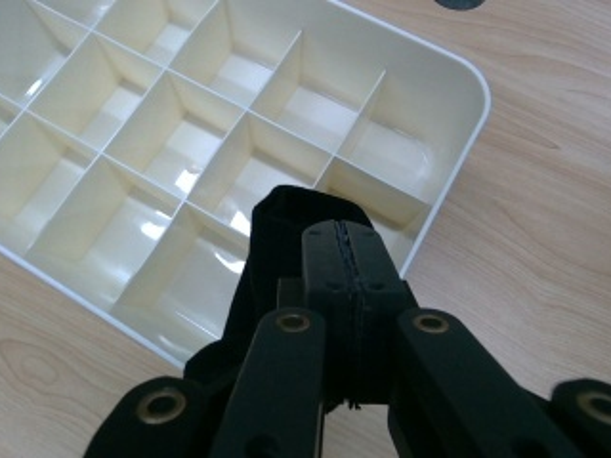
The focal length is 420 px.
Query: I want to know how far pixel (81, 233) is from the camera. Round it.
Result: Approximately 25 centimetres
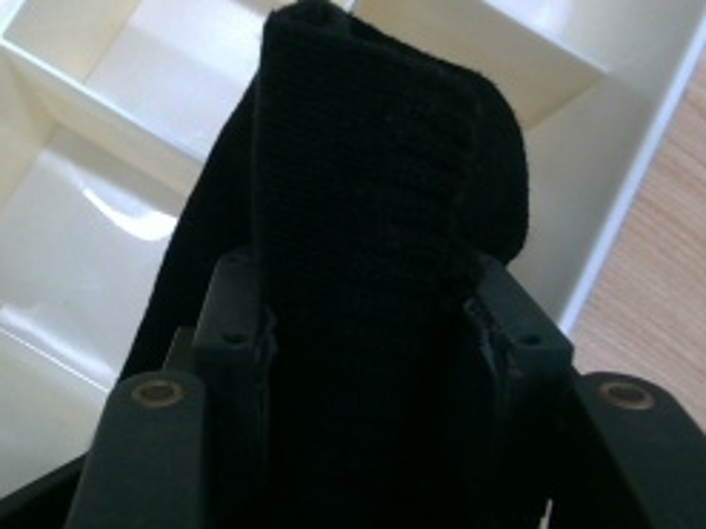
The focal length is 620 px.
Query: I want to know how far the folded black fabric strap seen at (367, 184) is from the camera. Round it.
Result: Approximately 8 centimetres
